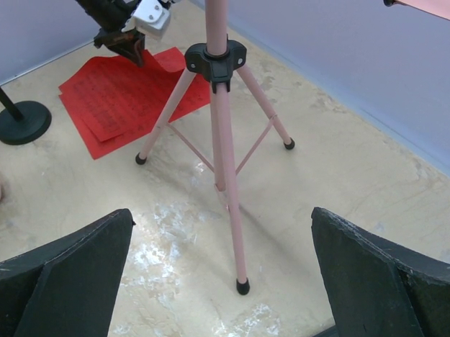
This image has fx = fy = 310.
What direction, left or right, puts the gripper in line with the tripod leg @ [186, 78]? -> left
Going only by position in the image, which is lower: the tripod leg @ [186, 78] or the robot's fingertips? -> the robot's fingertips
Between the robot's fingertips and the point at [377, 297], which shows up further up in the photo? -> the robot's fingertips
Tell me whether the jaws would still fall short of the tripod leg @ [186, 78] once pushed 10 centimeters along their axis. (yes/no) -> yes
